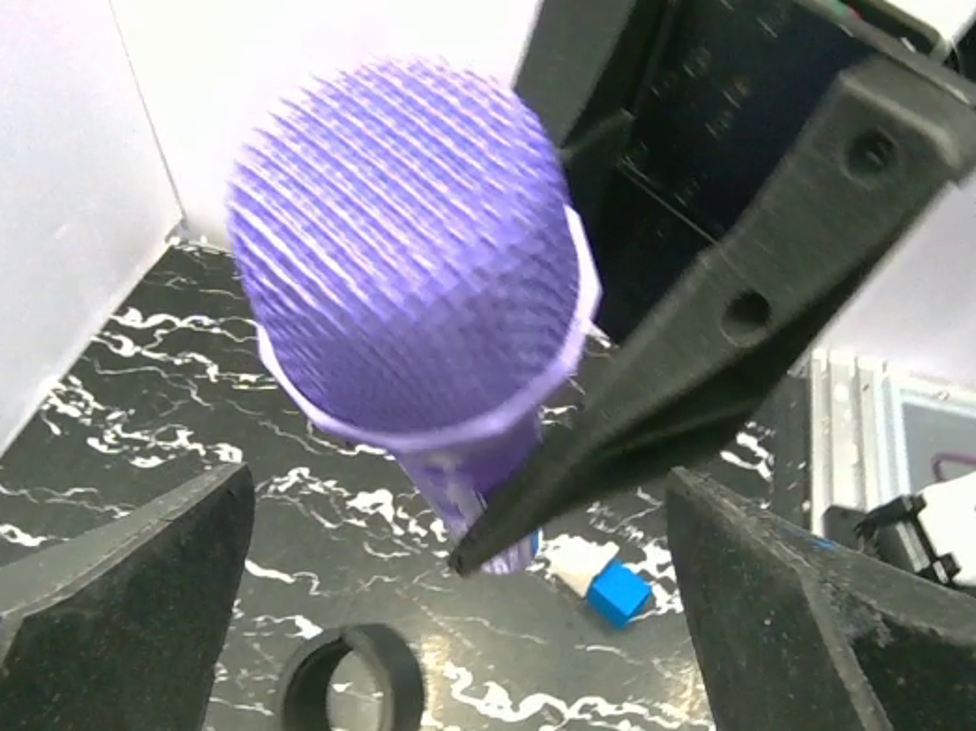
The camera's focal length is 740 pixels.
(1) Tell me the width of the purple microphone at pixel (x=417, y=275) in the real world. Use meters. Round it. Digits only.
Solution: 0.05
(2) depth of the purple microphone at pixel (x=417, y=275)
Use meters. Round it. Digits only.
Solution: 0.08
